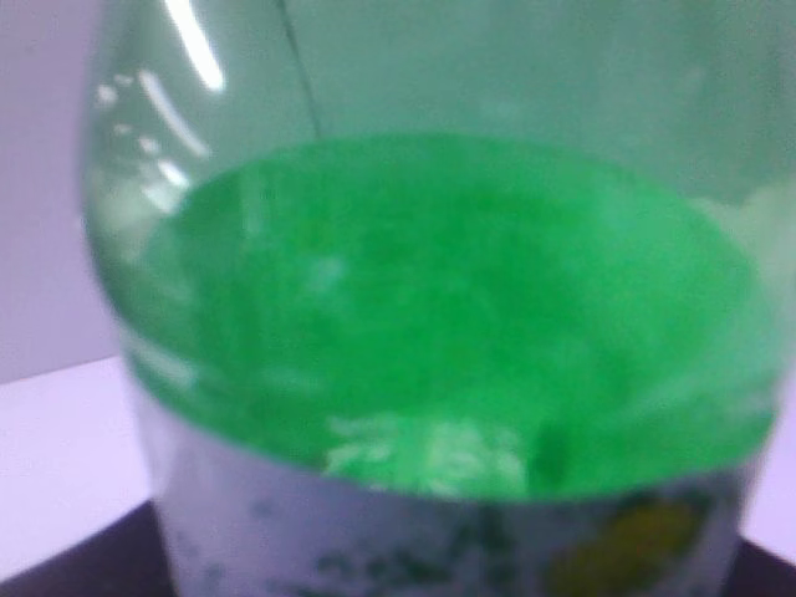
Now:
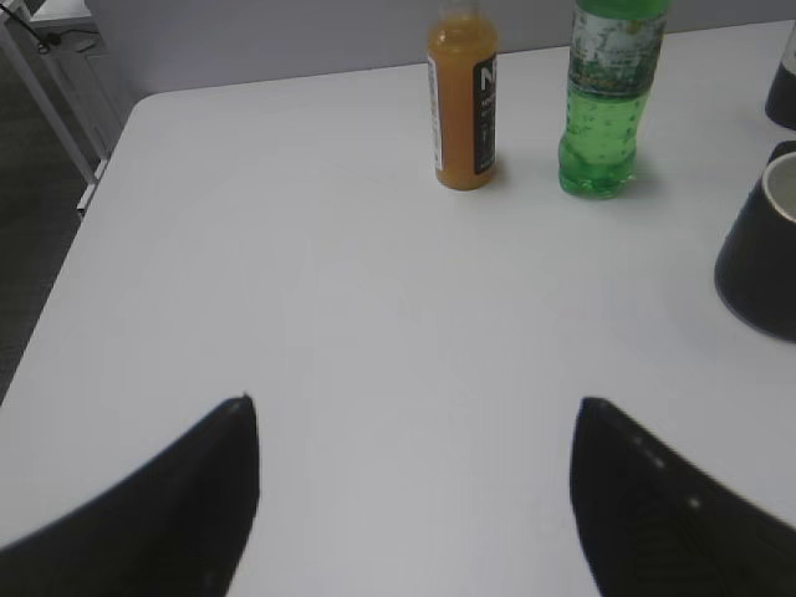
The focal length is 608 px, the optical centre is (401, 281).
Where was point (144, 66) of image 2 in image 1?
out of view
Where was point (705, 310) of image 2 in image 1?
out of view
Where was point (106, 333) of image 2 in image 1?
out of view
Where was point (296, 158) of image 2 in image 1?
out of view
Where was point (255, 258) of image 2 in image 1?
out of view
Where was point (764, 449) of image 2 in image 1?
out of view
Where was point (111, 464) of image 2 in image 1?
out of view
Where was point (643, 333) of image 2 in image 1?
out of view
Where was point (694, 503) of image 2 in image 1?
on the gripper
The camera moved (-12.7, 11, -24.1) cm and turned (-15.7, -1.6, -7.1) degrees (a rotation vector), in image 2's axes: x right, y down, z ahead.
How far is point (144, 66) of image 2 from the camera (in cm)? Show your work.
Match in image 1: out of view, so can't triangulate
Estimated depth ≈ 61.4 cm
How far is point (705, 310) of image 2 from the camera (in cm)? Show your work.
Match in image 1: out of view, so can't triangulate
Estimated depth ≈ 40.4 cm
